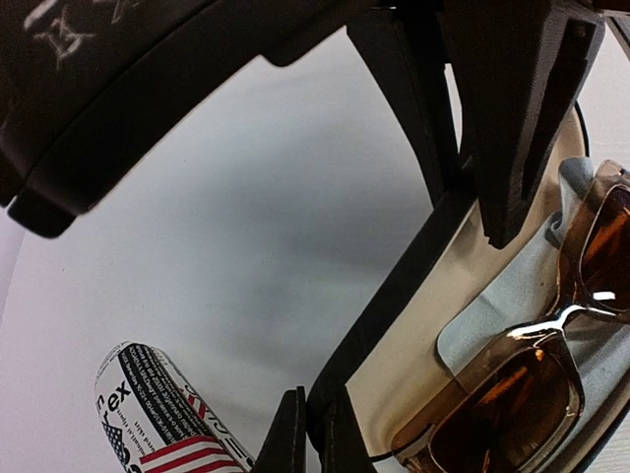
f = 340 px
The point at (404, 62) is 10.5 cm above the table.
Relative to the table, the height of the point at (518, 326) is 3.9 cm.
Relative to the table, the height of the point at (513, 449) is 4.2 cm.
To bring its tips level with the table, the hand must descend 6.3 cm.
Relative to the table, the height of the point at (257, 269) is 0.0 cm.
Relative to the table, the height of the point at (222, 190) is 0.0 cm.
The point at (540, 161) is 7.0 cm above the table.
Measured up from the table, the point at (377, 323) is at 7.6 cm.
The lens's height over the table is 16.1 cm.
